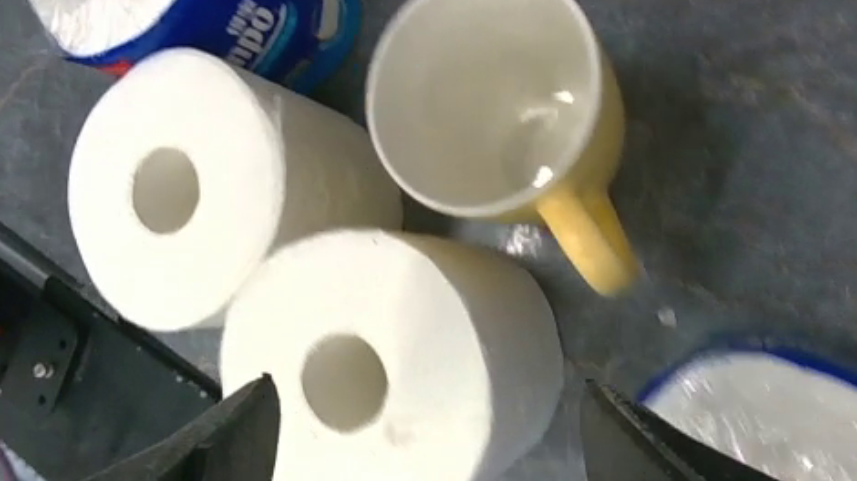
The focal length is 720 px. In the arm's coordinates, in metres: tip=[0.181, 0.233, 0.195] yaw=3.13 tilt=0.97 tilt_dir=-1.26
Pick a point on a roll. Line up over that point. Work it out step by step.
Roll: pixel (411, 352)
Spot straight below the gripper: (603, 355)
Offset right in the image ≈ -0.044 m
Offset up in the image ≈ 0.005 m
Image right, in the arm's axes = (cos(yaw), sin(yaw)) = (cos(3.13), sin(3.13)) = (-1.000, 0.012)
Image up, in the arm's axes = (-sin(yaw), cos(yaw)) = (-0.012, -1.000)
Move = offset right · image right + offset up · image up = -0.044 · (-1.000, 0.012) + 0.005 · (-0.012, -1.000) = (0.044, -0.006) m
Target = tip + move = (0.181, 0.233) + (0.044, -0.006) = (0.225, 0.227) m
Length of the move = √(0.044² + (-0.006)²) = 0.044 m
Lined up to begin with (within 0.02 m)? 0.044 ≥ 0.02, so no
